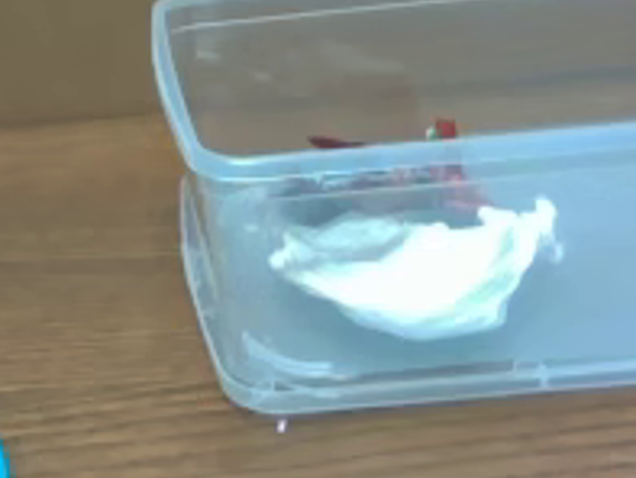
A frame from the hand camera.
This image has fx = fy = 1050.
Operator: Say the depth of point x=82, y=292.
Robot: 462mm from the camera.
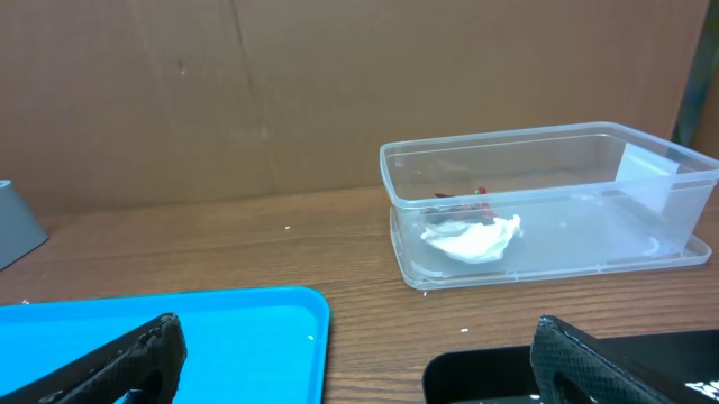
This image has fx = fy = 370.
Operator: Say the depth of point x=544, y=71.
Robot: 545mm from the camera.
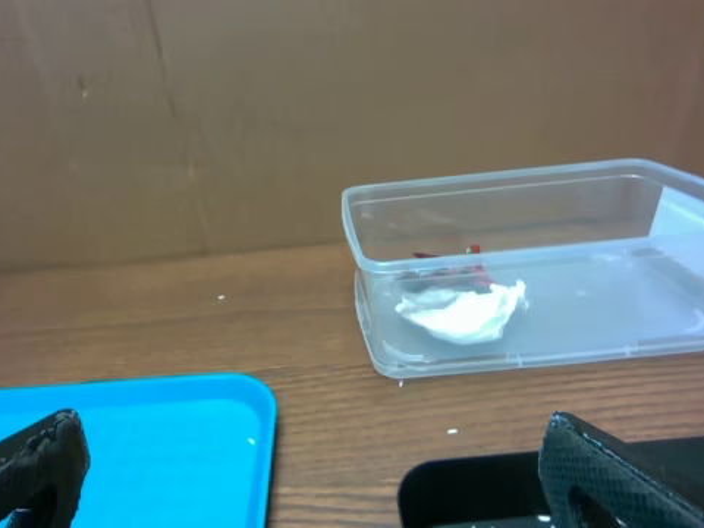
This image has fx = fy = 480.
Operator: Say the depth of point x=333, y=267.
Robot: 575mm from the camera.
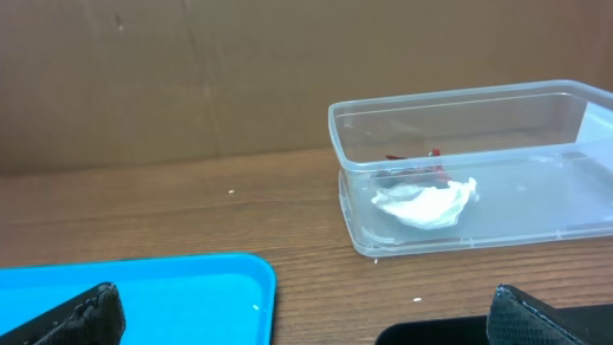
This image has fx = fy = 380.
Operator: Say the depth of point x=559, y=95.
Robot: 480mm from the camera.
